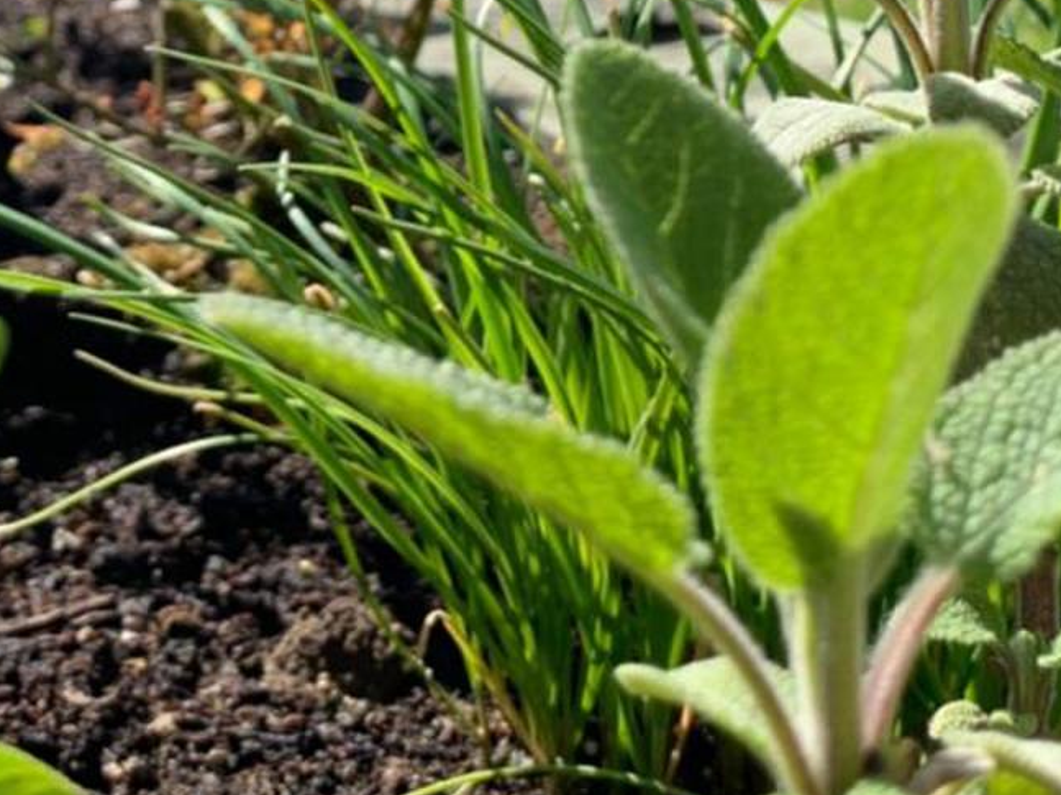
Find the true width of the green leaf at x=846, y=353.
=> ~2.1 centimeters
The green leaf at x=846, y=353 — real length?
=> ~4.5 centimeters
depth from camera for the green leaf at x=846, y=353
=> ~32.3 centimeters
